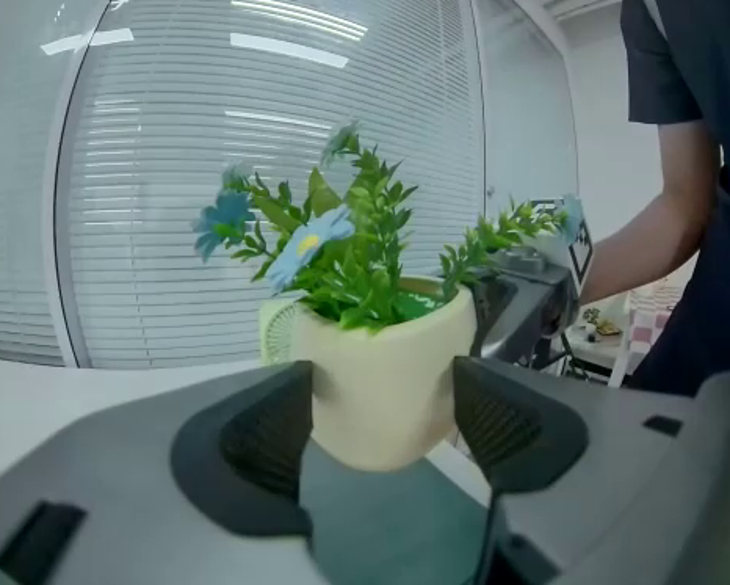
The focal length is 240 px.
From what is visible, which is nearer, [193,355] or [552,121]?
[193,355]

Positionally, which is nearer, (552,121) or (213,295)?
(213,295)

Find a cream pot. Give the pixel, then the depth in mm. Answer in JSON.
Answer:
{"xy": [383, 381], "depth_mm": 83}

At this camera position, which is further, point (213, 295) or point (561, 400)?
point (213, 295)

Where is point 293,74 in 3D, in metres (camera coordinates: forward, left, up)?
(0.335, 0.150, 0.419)

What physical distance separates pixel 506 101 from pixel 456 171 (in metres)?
0.375

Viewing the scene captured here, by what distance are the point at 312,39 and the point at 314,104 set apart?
15.8 centimetres

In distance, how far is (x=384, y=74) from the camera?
1.274 feet

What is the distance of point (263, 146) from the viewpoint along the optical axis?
0.370m

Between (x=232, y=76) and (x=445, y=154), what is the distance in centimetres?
51.1

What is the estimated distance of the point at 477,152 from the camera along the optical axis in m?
0.535

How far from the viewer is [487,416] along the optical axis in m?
0.071

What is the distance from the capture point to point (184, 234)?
0.372m

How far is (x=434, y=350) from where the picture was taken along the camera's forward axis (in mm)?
84

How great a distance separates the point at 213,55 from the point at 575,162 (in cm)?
149.6

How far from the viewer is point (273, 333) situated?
36.4 cm

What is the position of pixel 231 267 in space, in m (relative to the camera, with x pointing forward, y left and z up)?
(0.421, 0.257, 0.042)

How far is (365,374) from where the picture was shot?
0.083 metres
